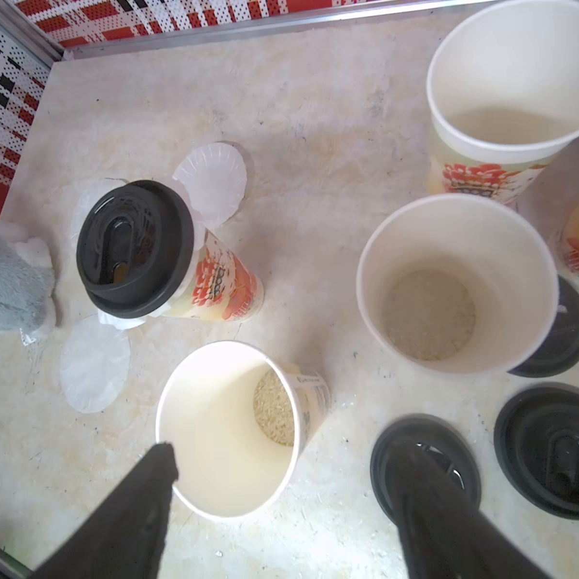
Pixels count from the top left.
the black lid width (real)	8.0cm.
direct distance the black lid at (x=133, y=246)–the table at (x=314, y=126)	29.1cm.
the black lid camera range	20.6cm.
